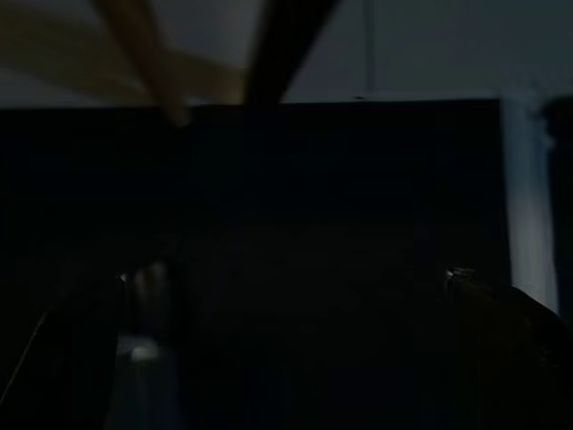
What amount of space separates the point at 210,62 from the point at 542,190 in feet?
1.482

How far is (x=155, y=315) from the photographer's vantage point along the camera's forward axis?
61.6 centimetres

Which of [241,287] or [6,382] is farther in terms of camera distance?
[241,287]

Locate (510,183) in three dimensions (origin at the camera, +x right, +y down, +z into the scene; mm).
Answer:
(283, -40, 699)

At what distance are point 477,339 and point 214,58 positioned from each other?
60.1 centimetres

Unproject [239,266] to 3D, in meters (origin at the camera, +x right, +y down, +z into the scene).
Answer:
(-0.057, 0.061, 0.637)

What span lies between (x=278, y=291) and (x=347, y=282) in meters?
0.086

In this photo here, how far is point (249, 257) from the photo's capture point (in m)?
0.640

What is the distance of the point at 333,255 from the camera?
2.150 ft

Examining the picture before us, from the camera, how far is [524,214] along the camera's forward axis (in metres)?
0.702

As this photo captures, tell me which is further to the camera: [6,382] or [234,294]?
[234,294]

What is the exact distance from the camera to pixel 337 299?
653 mm

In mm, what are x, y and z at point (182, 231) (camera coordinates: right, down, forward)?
(-124, 20, 629)

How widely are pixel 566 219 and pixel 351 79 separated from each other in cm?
33.0

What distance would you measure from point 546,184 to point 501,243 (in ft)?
0.326

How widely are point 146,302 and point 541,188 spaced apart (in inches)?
20.31

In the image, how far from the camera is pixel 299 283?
2.124 ft

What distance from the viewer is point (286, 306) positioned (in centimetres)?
64.4

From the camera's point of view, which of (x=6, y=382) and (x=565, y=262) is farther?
(x=565, y=262)

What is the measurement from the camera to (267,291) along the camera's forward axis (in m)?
0.641

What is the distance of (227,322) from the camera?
631 millimetres
